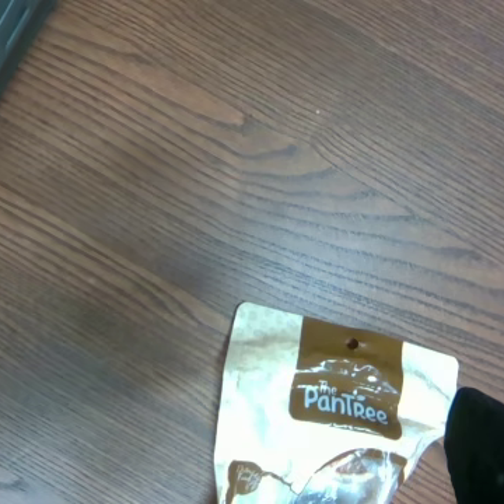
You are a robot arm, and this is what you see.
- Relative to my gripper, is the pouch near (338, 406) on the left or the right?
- right
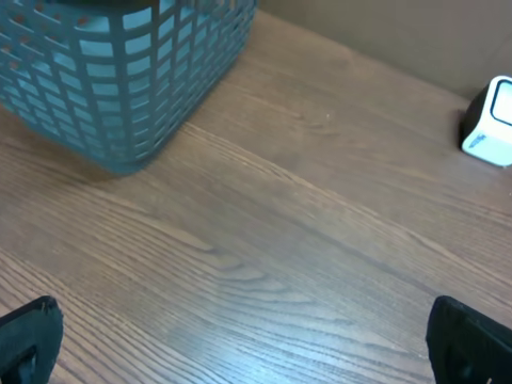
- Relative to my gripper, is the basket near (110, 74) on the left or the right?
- left
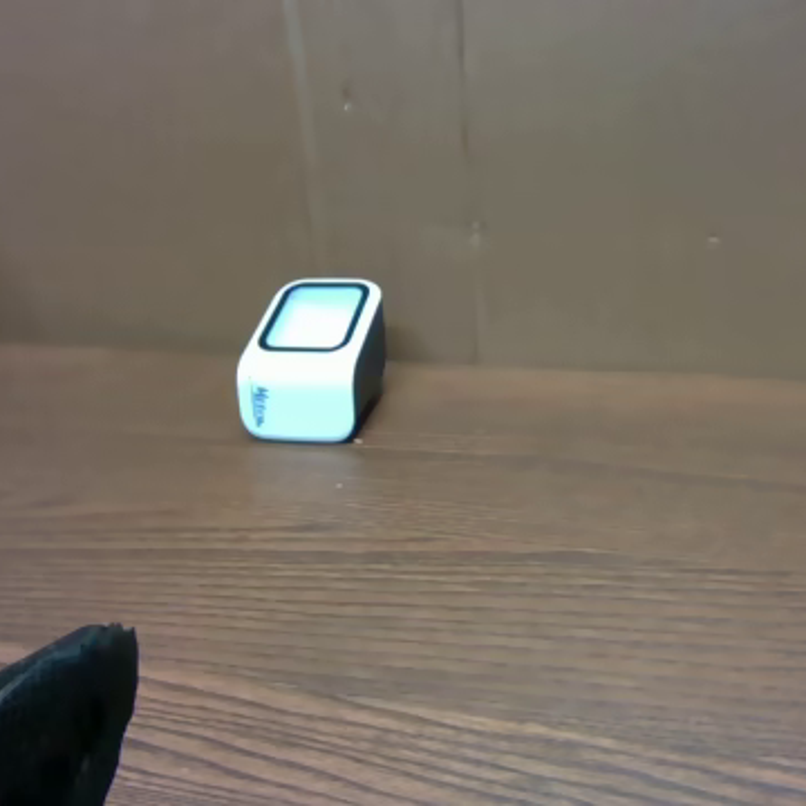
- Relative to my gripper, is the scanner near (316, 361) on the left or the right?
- left
